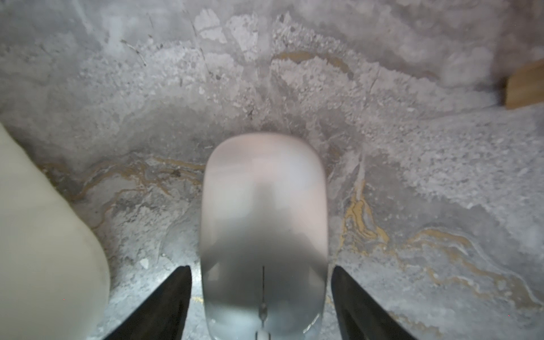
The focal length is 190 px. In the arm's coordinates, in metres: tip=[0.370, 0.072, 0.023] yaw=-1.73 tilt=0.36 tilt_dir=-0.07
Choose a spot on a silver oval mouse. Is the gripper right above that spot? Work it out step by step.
Silver oval mouse: at (271, 307)
Where the gripper would land: (262, 275)
Gap right in the picture ≈ 0.005 m
Gap up in the picture ≈ -0.005 m
Picture right, in the arm's axes = (cos(yaw), sin(yaw)) = (cos(-1.73), sin(-1.73)) = (-0.159, -0.987)
Picture up, in the arm's axes = (-sin(yaw), cos(yaw)) = (0.987, -0.159)
Move = gap right * picture right + gap up * picture up = 0.005 * (-0.159, -0.987) + (-0.005) * (0.987, -0.159) = (-0.006, -0.004) m
Goal = tip + move = (0.370, 0.072) + (-0.006, -0.004) = (0.364, 0.068) m
Length of the move = sqrt((-0.006)^2 + (-0.004)^2) = 0.007 m
Lined up (within 0.02 m)? 0.007 < 0.02, so yes
